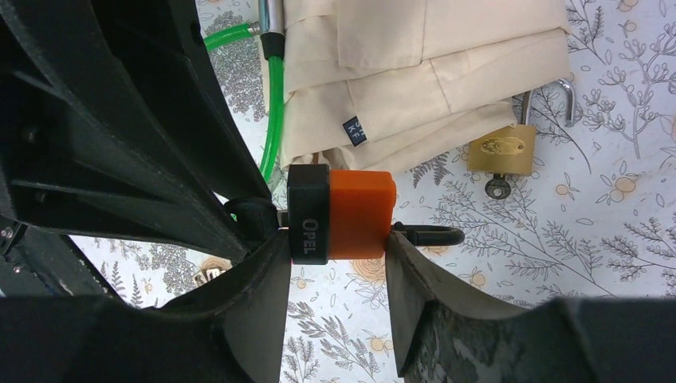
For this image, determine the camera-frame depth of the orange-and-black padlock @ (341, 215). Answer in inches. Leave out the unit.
5.3
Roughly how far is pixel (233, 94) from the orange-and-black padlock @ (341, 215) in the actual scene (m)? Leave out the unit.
0.280
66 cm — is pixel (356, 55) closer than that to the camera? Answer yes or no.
Yes.
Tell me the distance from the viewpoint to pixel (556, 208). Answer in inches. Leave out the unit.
10.7
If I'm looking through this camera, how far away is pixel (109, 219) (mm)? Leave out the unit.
130
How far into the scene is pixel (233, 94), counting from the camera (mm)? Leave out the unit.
363
